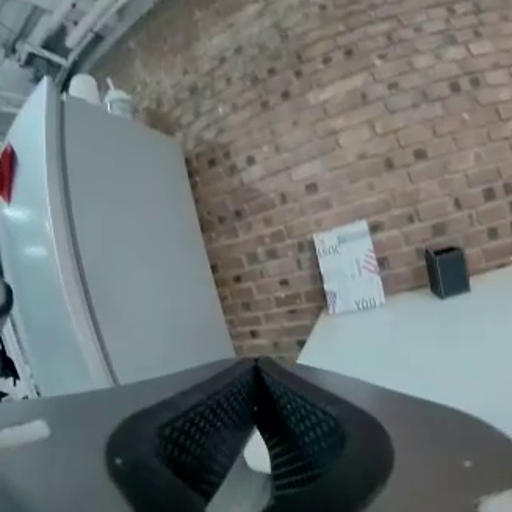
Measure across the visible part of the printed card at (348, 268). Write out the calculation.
Actual span ≈ 16.8 cm
Edge pixels: (321, 274), (376, 262)
Apparent span = √((376 - 321)² + (274 - 262)²) = 56 px
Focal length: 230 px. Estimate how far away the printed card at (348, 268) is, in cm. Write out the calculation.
Depth = focal length × actual span / apparent span = 230 × 16.8 / 56 = 69.0 cm
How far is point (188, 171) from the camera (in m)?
0.953
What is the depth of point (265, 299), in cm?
87.5
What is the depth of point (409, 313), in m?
0.531
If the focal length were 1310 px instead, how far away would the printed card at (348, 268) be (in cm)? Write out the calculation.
Depth = focal length × actual span / apparent span = 1310 × 16.8 / 56 = 393.0 cm
